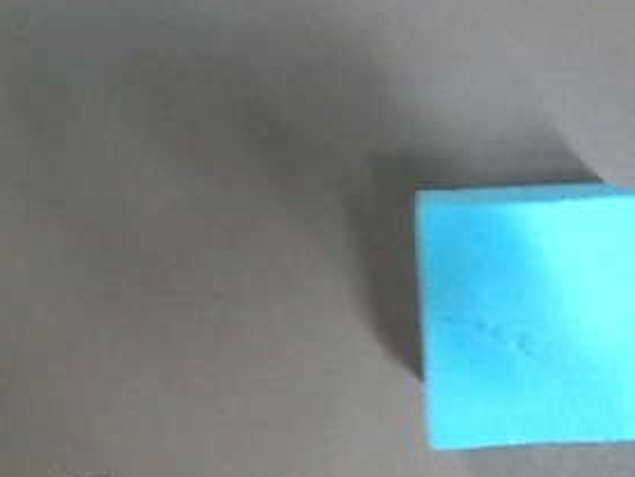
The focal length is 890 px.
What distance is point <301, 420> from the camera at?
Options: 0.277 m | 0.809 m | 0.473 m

0.277 m

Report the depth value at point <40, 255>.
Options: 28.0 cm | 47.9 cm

28.0 cm

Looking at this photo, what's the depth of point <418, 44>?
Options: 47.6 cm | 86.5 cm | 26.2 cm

26.2 cm

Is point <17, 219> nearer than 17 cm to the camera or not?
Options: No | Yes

No

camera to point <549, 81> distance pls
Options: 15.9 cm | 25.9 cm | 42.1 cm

25.9 cm

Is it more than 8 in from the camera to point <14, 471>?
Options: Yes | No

Yes

